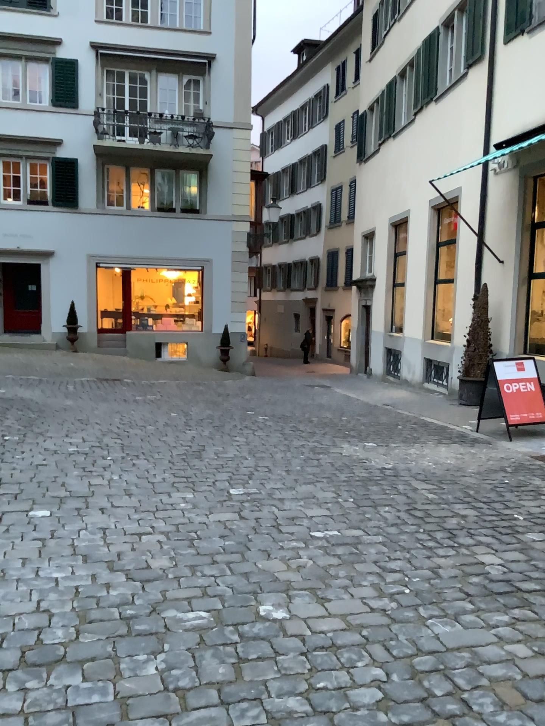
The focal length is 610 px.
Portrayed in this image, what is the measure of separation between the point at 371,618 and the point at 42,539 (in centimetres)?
179

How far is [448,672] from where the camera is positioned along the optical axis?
226 cm

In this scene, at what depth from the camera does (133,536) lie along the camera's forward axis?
3402 mm

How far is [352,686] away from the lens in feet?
7.02

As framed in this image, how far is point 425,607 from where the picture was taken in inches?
108

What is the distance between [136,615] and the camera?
8.27ft

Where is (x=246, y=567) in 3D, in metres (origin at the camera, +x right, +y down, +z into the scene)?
(-0.12, 1.08, 3.09)

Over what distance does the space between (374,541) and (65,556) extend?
1.72m

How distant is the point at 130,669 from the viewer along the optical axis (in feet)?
7.06

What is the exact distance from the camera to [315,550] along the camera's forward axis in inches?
133

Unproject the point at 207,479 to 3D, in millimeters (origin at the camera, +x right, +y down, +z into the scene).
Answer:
(-497, 964, 4695)

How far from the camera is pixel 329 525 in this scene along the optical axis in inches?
150

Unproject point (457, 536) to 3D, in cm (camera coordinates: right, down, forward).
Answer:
(114, 111, 370)

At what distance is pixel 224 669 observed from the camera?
7.15ft

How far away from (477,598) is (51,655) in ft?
6.21
